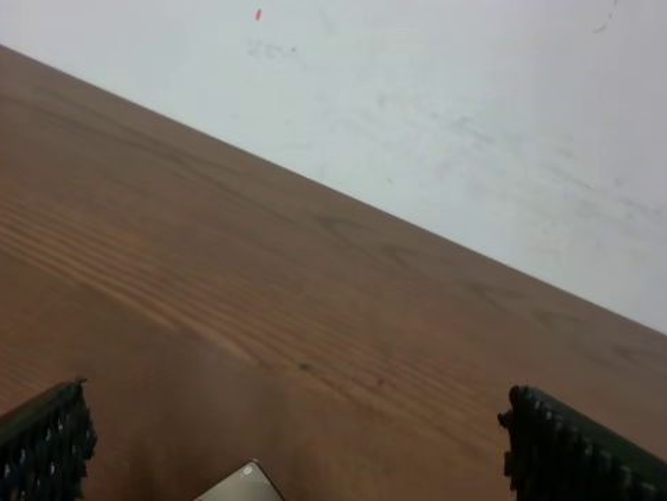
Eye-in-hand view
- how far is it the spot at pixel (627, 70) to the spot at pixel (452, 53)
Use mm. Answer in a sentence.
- The actual distance between the spot at pixel (627, 70) and the spot at pixel (452, 53) is close to 194 mm.
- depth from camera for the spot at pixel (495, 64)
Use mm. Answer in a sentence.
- The picture puts the spot at pixel (495, 64) at a depth of 531 mm.
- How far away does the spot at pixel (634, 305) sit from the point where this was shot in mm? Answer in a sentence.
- From where the picture was taken, the spot at pixel (634, 305) is about 667 mm away.
